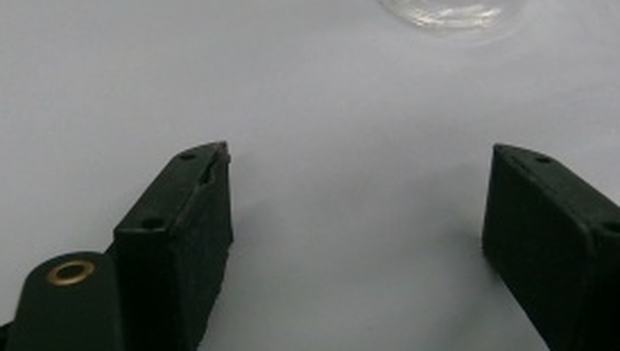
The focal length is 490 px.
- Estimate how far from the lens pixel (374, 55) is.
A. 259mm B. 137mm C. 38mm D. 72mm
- B. 137mm
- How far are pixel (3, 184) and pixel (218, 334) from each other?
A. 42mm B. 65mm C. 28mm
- B. 65mm
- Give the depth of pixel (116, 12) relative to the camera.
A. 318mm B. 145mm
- B. 145mm
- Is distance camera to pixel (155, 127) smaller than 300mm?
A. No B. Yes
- B. Yes
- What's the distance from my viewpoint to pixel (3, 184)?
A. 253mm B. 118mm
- B. 118mm
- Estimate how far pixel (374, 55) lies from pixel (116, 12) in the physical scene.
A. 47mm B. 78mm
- B. 78mm
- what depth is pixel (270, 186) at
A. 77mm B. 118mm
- B. 118mm
